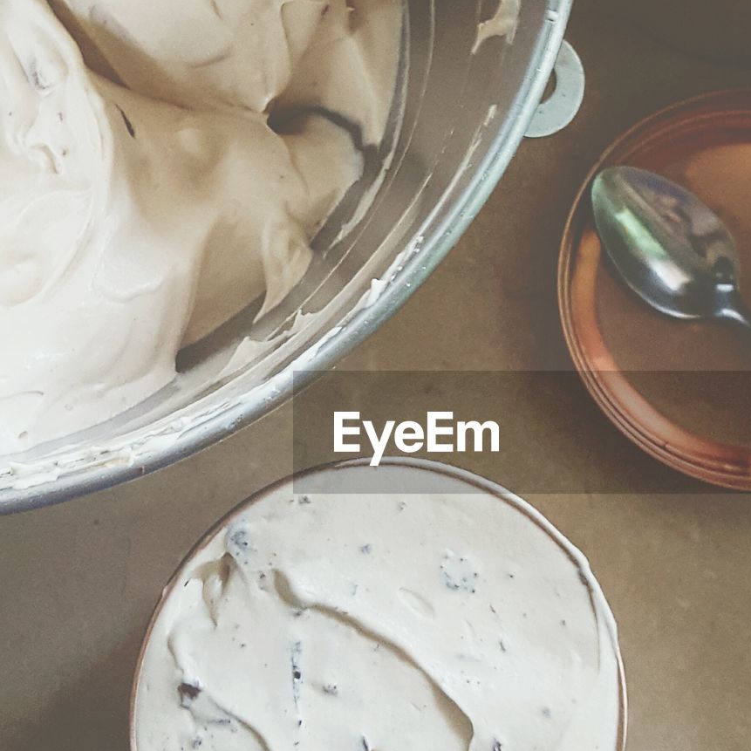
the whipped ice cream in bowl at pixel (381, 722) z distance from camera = 36.7 cm
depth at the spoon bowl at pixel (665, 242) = 40.1 cm
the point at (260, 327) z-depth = 34.8 cm
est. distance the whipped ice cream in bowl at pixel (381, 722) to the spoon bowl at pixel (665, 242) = 15.4 cm
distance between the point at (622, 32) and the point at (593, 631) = 18.2 cm
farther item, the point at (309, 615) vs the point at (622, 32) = the point at (622, 32)
